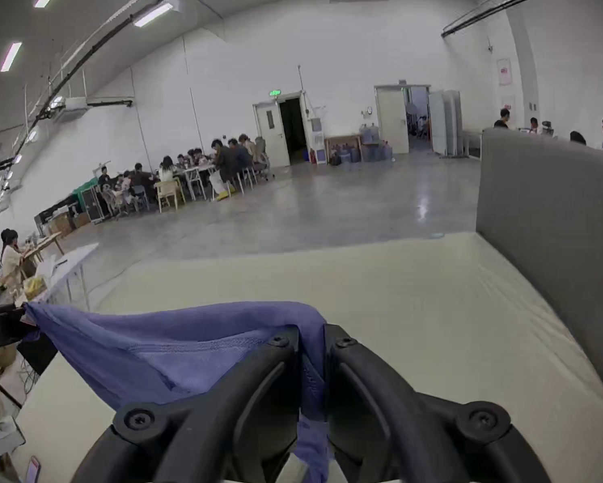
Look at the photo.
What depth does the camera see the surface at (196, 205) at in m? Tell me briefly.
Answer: Estimated at 4.63 m.
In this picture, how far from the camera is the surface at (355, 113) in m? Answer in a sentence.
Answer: Its depth is about 5.83 m.
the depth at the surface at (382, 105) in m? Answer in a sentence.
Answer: It's 5.62 m away.
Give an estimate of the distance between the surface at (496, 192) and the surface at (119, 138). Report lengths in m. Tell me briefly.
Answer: Around 10.31 m.
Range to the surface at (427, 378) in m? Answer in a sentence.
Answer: That's 0.43 m.
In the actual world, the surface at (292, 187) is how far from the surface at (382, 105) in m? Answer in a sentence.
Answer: I'd say 3.95 m.
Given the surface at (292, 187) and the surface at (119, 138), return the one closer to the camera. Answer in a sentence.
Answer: The surface at (292, 187) is nearer.
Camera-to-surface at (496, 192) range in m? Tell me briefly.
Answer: Maybe 0.70 m.
